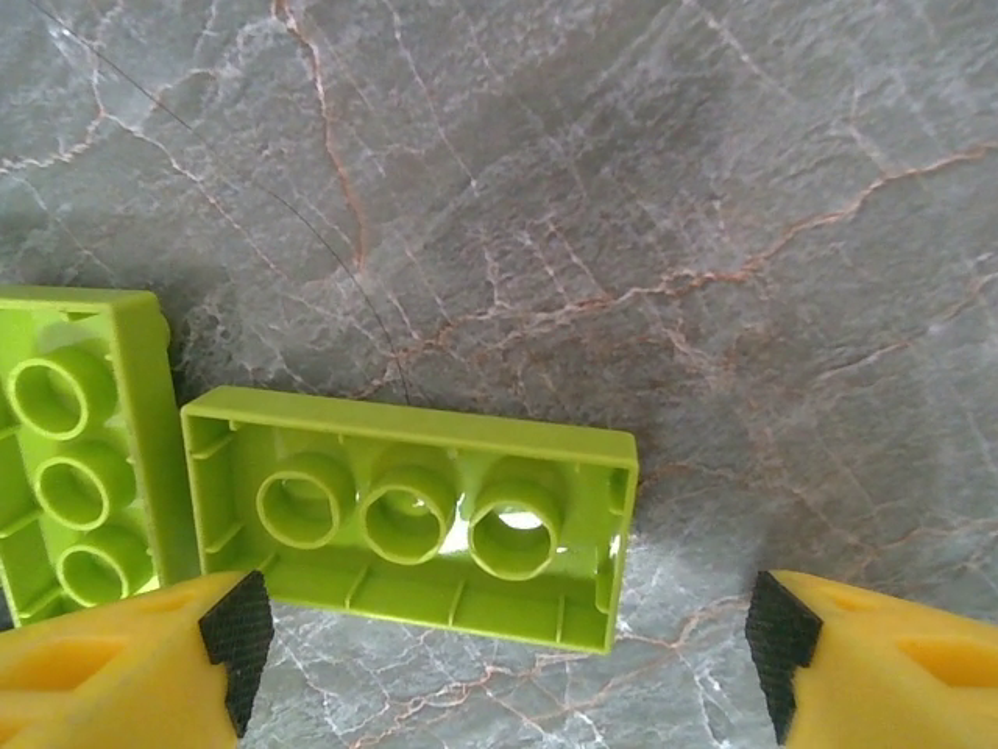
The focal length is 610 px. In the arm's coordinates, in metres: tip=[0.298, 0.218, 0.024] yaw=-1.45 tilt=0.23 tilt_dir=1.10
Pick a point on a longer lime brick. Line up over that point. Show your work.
Longer lime brick: pixel (421, 515)
Going straight down, the gripper lands at: (507, 598)
Offset right in the picture ≈ -0.014 m
Offset up in the picture ≈ 0.012 m
Picture right, in the arm's axes = (cos(yaw), sin(yaw)) = (cos(-1.45), sin(-1.45)) = (0.121, -0.993)
Picture up, in the arm's axes = (-sin(yaw), cos(yaw)) = (0.993, 0.121)
Move = offset right × picture right + offset up × picture up = -0.014 × (0.121, -0.993) + 0.012 × (0.993, 0.121) = (0.010, 0.015) m
New position = tip + move = (0.298, 0.218) + (0.010, 0.015) = (0.308, 0.233) m
Length of the move = √(0.010² + 0.015²) = 0.018 m
Lined up already (within 0.02 m)? 0.018 < 0.02, so yes
